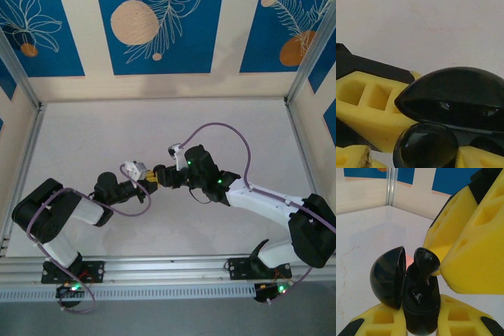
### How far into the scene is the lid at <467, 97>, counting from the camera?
roughly 9.3 centimeters

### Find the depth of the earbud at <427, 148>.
roughly 9.8 centimeters

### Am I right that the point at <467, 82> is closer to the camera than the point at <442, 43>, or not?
yep

